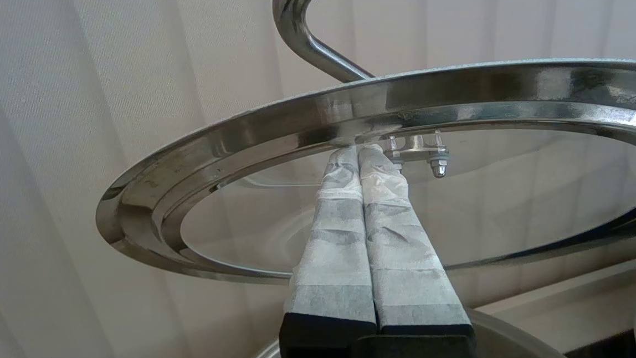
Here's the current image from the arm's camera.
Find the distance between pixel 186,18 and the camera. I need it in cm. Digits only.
32.5
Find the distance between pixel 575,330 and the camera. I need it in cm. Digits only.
42.3
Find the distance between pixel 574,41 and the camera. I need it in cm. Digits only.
40.9
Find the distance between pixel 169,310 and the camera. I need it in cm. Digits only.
41.3
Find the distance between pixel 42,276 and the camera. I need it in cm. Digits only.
37.3
